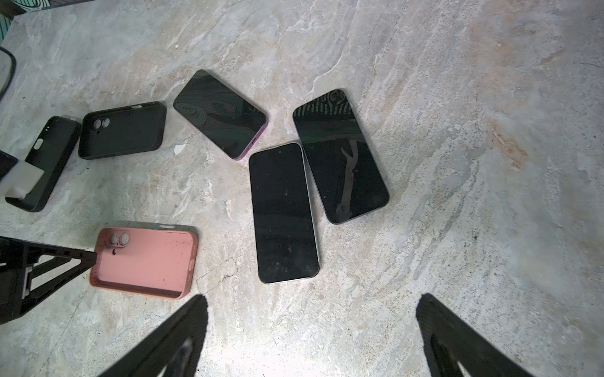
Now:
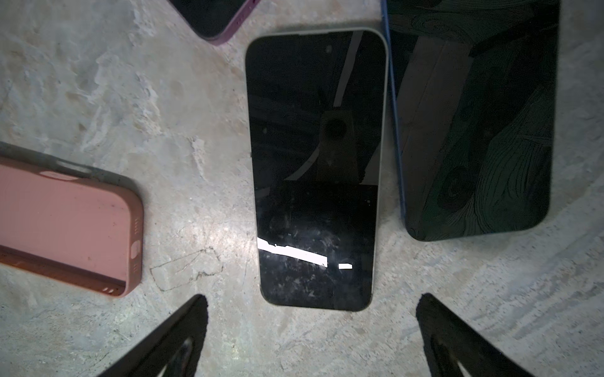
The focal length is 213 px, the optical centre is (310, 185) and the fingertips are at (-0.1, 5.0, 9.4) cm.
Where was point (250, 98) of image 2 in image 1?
[251, 177]
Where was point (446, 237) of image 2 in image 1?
[348, 219]
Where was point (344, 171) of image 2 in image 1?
[293, 195]
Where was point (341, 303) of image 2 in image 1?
[303, 273]
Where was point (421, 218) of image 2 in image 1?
[333, 212]
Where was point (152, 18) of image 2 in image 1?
[213, 156]
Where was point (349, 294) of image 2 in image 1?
[307, 266]
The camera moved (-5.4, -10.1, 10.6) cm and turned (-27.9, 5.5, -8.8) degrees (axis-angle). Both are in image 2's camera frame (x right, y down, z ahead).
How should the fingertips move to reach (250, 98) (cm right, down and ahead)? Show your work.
Match in image 1: (251, 177)
Lens distortion: small, but non-square pixels can throw off triangulation
Depth by eye: about 11.2 cm
Right of the camera: about -3.1 cm
Down from the camera: about -4.3 cm
From the fingertips = (right, down, depth) - fingertips = (-3.1, -4.3, 11.2) - (-0.1, 5.0, 9.4) = (-3.0, -9.3, 1.8) cm
If I closed now, would that point be between the fingertips? no
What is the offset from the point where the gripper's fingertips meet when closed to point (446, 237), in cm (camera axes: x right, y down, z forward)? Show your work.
Match in image 1: (348, 219)
Lens distortion: small
Without the rotation = (348, 219) rotated by (27.9, -5.5, 8.8) degrees = (330, 117)
Shift in y = 117 - 237 = -120 px
Pixels from centre = 117 - 185 = -68 px
Depth = (focal length * move down - pixels from centre * move ahead) / shift = (213 * (-10.1) - (-68) * 10.6) / (-120) = (-2151.3 - (-720.8)) / (-120) = -1430.5 / (-120) = 11.9 cm
Right of the camera: about 7.6 cm
Down from the camera: about 2.7 cm
From the fingertips = (right, down, depth) - fingertips = (7.6, 2.7, 11.9) - (-0.1, 5.0, 9.4) = (7.7, -2.3, 2.5) cm
If I closed now, would that point be between the fingertips? no
